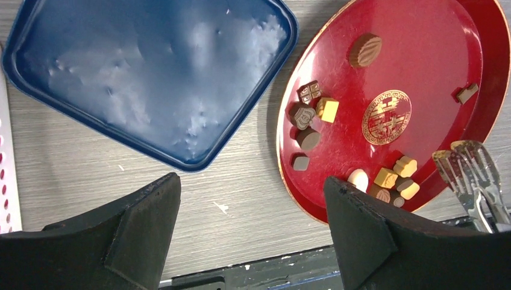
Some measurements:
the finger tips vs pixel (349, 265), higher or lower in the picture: higher
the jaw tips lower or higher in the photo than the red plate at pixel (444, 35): lower
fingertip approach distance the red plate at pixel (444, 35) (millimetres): 203
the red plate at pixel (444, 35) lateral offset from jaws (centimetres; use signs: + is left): -21.8
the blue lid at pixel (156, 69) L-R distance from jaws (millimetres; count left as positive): 86
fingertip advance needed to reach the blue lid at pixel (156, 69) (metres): 0.121
